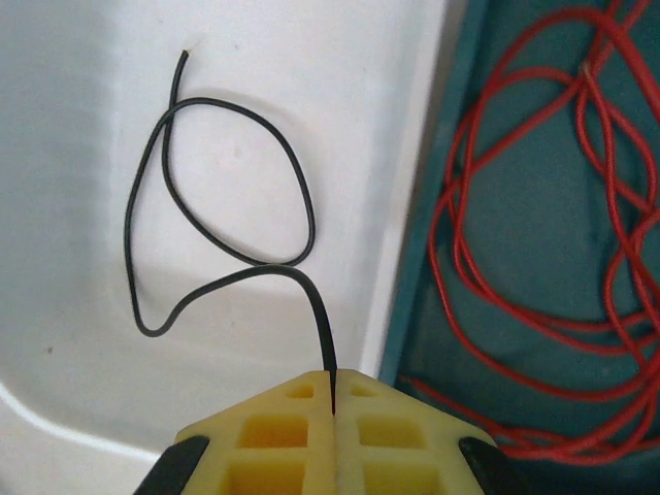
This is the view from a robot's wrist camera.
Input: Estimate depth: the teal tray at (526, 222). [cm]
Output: 18 cm
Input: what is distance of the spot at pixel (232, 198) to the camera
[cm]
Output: 20 cm
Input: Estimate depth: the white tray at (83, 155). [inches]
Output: 8 in
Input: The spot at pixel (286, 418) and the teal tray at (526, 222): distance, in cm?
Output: 15 cm
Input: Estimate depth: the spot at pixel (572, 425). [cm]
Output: 19 cm
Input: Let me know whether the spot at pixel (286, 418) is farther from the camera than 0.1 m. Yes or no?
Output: No
